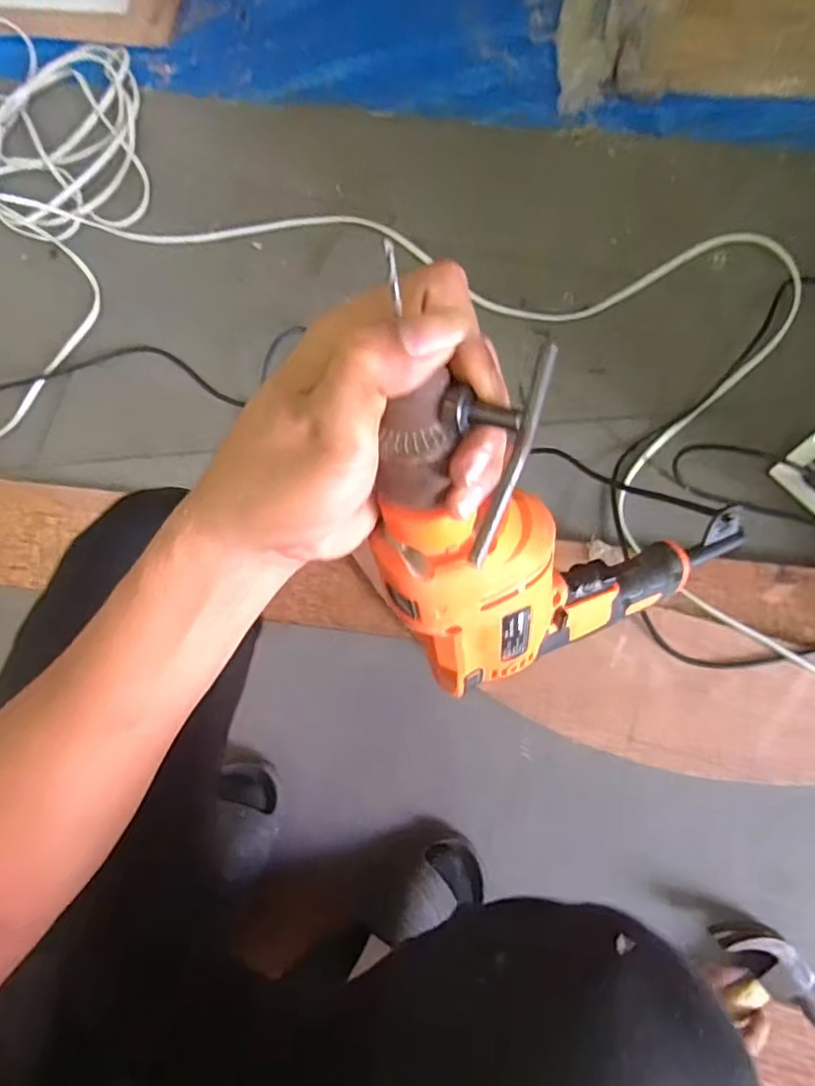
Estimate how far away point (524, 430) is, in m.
0.210
